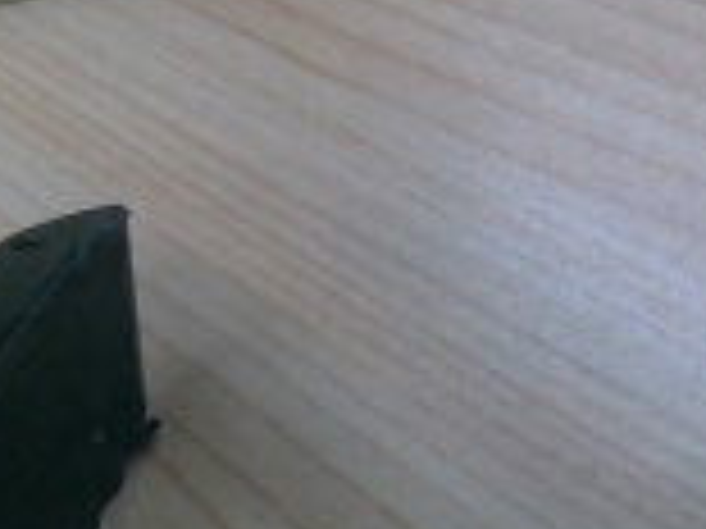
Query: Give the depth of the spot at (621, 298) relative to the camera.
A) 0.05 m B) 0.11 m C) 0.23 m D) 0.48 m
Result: B
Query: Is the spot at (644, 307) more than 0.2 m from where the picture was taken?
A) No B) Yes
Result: A
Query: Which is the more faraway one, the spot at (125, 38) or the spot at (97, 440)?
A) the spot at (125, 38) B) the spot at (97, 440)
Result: A
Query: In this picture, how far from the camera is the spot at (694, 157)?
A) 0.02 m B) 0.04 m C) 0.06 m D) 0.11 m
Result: D
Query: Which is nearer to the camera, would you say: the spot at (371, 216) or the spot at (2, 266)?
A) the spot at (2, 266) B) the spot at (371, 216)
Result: A
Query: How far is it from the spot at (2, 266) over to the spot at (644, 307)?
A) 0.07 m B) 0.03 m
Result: A
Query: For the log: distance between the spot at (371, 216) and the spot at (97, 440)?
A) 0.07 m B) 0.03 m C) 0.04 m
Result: C
